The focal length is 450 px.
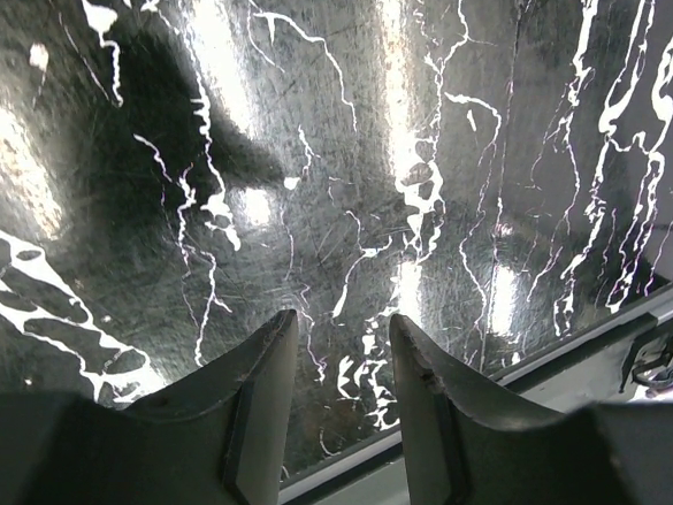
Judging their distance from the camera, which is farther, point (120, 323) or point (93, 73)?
point (120, 323)

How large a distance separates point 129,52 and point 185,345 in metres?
0.121

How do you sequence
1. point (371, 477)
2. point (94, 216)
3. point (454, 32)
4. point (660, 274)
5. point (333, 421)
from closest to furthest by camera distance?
1. point (94, 216)
2. point (454, 32)
3. point (333, 421)
4. point (371, 477)
5. point (660, 274)

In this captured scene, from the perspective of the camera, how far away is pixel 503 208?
24.6 cm

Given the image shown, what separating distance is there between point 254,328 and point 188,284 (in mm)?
41

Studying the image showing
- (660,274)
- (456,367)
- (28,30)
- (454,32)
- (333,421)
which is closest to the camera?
(456,367)

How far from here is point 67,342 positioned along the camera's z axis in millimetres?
178

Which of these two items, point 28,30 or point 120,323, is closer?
point 28,30

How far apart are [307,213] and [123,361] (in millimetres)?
102

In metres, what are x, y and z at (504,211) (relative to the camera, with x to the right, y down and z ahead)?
(0.094, -0.023, 0.248)

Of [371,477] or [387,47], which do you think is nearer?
[387,47]

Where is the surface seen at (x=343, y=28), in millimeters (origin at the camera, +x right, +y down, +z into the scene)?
(3, -82, 164)

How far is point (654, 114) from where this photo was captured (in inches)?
10.31

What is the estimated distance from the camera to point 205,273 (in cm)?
18.9

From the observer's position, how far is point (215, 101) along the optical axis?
0.521 ft

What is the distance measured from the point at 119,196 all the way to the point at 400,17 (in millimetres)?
123

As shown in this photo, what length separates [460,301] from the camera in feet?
0.887

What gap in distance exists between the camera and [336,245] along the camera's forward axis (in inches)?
8.29

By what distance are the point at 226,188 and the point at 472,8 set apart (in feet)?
0.403

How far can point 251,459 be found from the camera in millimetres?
82

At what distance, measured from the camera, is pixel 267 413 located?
0.314 feet

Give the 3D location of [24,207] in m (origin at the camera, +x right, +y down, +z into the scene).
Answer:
(-0.103, -0.015, 0.150)

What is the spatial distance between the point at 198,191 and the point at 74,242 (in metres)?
0.047
